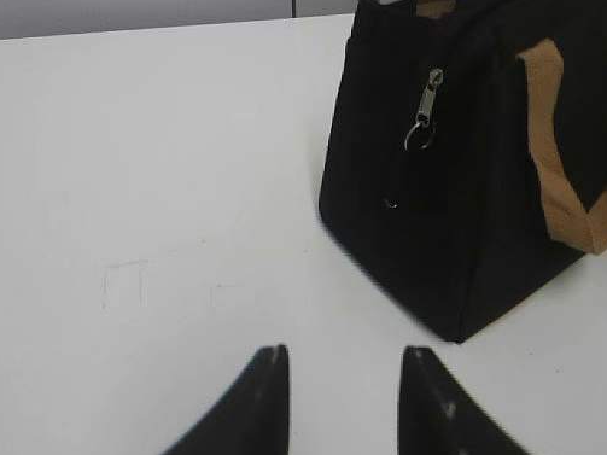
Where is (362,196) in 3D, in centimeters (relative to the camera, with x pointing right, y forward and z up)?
(3.9, 39.2, 2.1)

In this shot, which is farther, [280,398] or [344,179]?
[344,179]

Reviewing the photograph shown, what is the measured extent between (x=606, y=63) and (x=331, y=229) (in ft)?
0.711

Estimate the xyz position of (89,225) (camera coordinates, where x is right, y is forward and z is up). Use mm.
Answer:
(-169, 483, 2)

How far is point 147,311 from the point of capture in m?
0.426

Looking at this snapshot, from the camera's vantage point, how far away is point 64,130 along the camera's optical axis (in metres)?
0.572

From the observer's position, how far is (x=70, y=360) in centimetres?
40.5

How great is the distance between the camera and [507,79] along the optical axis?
27.6 centimetres

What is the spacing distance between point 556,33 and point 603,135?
0.087m

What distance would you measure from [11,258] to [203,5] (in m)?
0.409

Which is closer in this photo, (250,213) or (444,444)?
(444,444)

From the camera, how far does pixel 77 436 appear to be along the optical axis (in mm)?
371

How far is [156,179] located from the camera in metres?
0.515

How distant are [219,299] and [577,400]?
247mm

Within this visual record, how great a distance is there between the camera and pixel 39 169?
0.536 m

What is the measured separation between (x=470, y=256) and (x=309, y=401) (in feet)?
0.448

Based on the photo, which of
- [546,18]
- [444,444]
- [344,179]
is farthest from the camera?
[344,179]

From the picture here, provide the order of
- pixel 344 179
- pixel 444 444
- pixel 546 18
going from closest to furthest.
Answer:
pixel 444 444 → pixel 546 18 → pixel 344 179

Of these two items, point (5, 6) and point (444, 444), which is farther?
point (5, 6)

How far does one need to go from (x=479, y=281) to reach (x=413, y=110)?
0.111 metres

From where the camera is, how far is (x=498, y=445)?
0.081 metres

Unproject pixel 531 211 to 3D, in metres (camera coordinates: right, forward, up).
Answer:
(0.132, 0.337, 0.009)

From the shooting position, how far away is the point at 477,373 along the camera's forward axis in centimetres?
37.8
